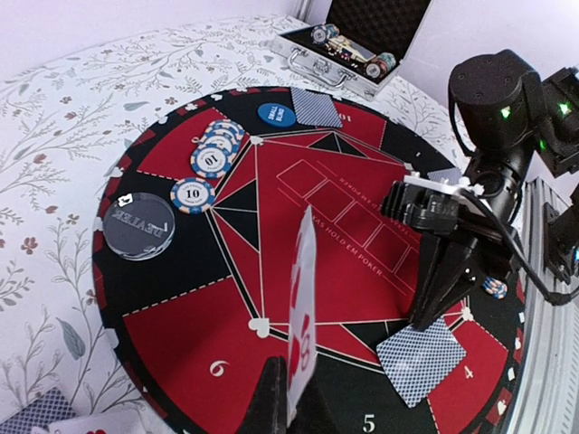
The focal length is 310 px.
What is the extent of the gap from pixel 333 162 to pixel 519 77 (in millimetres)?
220

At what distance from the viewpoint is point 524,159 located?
0.21 m

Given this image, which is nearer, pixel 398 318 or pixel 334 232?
pixel 398 318

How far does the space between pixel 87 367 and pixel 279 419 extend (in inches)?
6.75

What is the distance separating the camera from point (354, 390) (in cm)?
19.7

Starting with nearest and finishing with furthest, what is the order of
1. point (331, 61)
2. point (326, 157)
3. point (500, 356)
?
point (500, 356), point (326, 157), point (331, 61)

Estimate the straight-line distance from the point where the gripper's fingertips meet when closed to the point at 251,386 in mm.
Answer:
113

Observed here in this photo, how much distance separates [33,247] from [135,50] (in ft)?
1.19

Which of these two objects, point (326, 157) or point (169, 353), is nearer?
point (169, 353)

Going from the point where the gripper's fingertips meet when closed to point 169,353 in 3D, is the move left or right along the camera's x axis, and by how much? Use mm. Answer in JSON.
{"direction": "left", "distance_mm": 79}

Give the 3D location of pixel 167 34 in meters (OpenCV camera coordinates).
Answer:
(-0.216, -0.322, 0.467)

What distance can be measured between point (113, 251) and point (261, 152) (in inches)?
7.14

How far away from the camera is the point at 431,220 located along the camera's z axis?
0.558 ft

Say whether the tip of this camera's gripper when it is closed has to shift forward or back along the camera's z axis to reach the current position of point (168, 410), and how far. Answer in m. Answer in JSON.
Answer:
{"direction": "forward", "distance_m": 0.065}

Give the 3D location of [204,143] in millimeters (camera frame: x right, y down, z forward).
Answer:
(-82, -69, 296)

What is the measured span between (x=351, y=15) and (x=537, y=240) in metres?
0.57

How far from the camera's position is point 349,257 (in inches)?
10.63

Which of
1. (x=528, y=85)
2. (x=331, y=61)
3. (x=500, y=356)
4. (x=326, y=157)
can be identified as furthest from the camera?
(x=331, y=61)

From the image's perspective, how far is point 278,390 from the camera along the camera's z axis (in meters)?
0.07

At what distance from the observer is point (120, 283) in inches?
7.88

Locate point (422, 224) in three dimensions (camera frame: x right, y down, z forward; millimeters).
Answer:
(79, 7, 168)

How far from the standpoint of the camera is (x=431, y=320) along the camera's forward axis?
0.23 metres

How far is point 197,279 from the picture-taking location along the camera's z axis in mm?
220

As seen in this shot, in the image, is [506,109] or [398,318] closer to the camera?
[506,109]

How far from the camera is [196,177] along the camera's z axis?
27.5 cm

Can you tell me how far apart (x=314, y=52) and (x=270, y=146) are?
24.7 cm

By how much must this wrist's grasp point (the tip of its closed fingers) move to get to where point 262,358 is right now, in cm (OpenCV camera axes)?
(-1.7, 4.9, 10.3)
